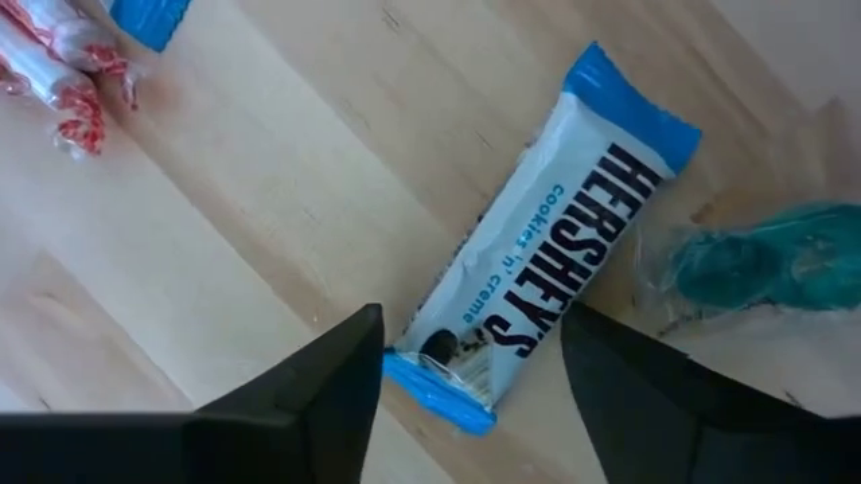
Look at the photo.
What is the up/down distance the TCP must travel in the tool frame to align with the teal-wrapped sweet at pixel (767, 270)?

0.7 inches up relative to the gripper axis.

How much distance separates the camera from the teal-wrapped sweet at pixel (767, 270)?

About 3.7 inches from the camera.

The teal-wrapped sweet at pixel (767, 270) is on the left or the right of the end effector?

Right for the teal-wrapped sweet at pixel (767, 270).

